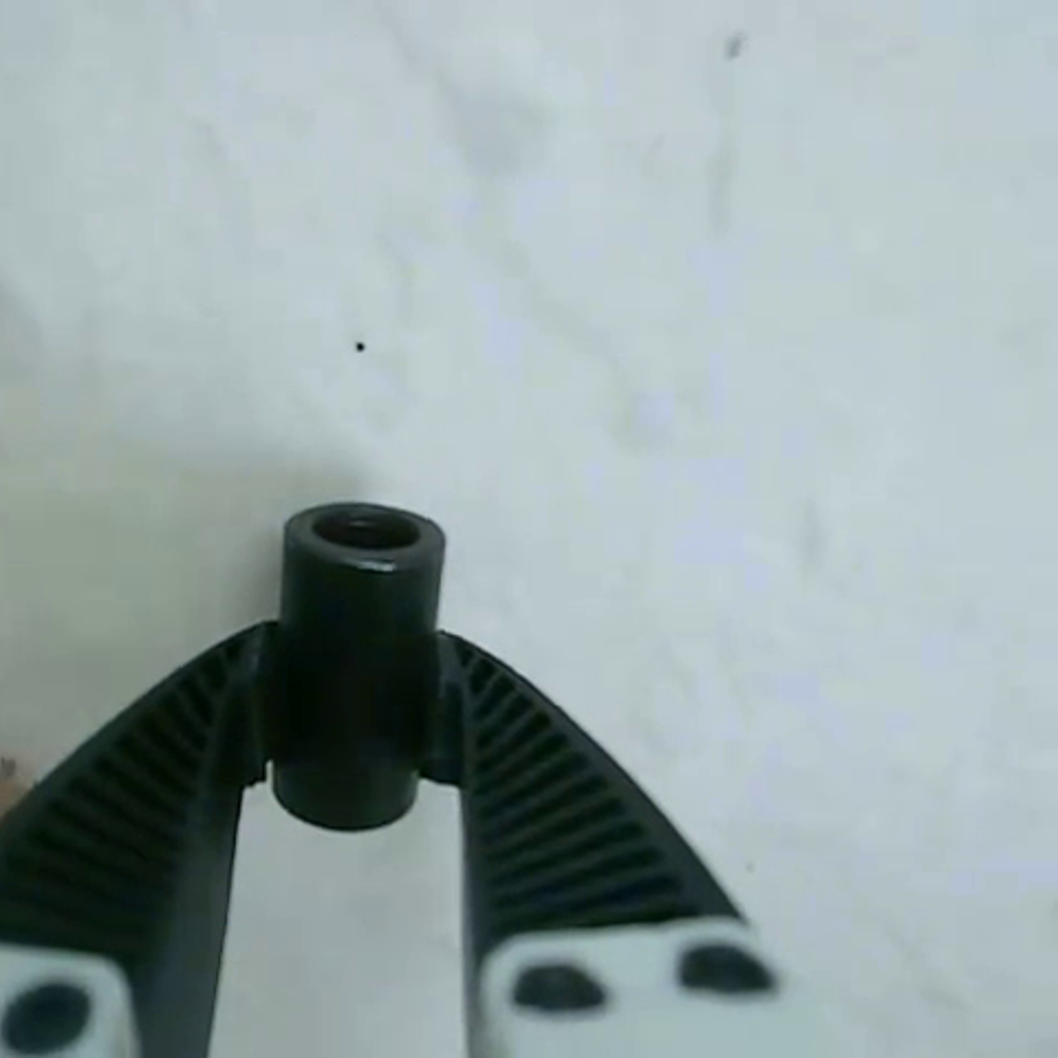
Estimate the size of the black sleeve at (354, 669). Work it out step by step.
Real size ≈ 4.0 cm
Edge pixels: (337, 830), (373, 506)
Apparent size = √((373 - 337)² + (830 - 506)²) = 326 px
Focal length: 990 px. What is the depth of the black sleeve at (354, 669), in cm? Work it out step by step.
Distance = focal length × real size / apparent size = 990 × 4.0 / 326 = 12.1 cm
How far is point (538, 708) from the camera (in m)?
0.11
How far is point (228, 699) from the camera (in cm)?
11.0
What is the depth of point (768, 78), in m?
0.11
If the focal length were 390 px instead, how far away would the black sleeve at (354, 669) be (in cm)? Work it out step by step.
Distance = focal length × real size / apparent size = 390 × 4.0 / 326 = 4.8 cm
